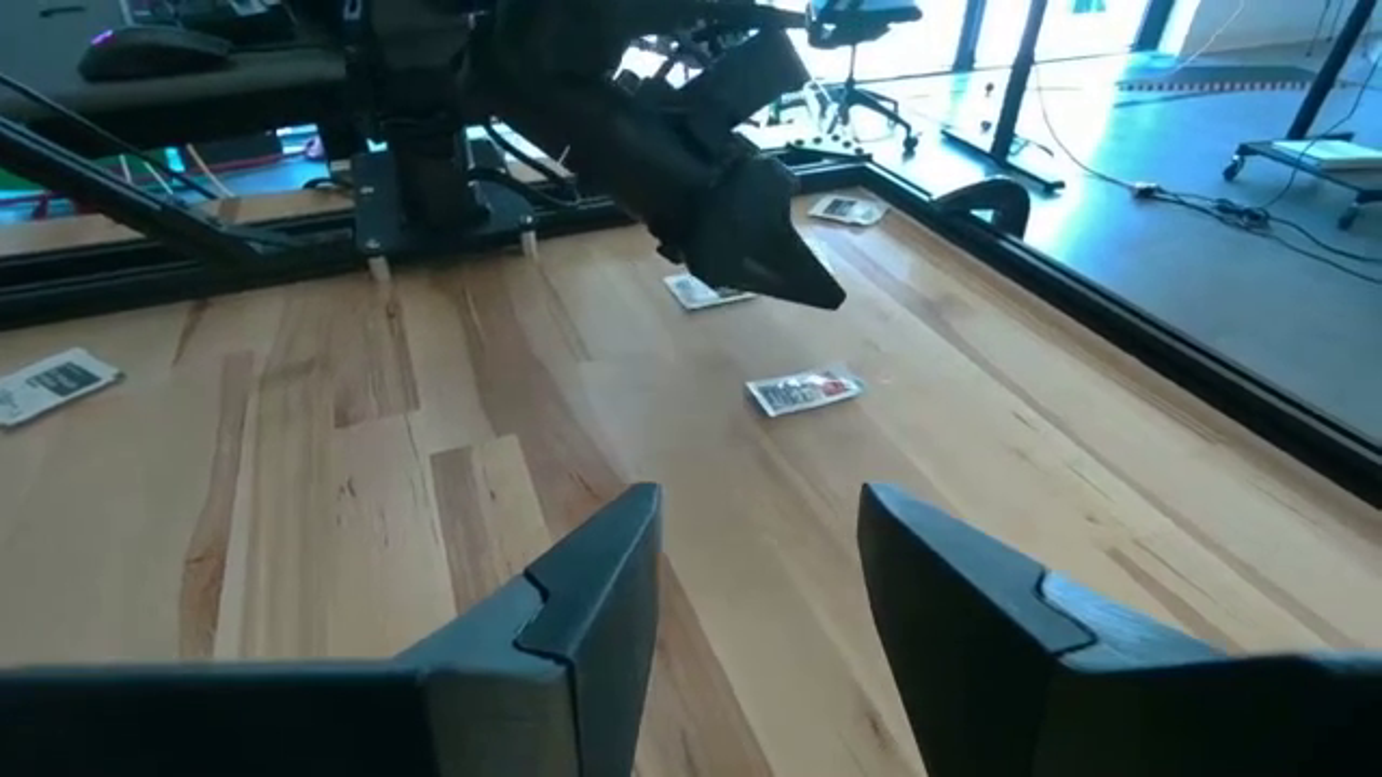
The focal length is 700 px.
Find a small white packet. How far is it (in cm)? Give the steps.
Location: (800, 391)
Edge pixels: (756, 400), (860, 380)
Size in pixels = √((860 − 756)² + (400 − 380)²) = 106 px
True size ≈ 6.3 cm
Depth = focal length × true size / size in pixels = 700 × 6.3 / 106 = 41.6 cm
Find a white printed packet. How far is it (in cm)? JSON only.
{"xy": [843, 208], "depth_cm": 59.6}
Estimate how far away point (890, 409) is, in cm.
38.4
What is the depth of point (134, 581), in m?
0.286
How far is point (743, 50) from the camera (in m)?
0.314
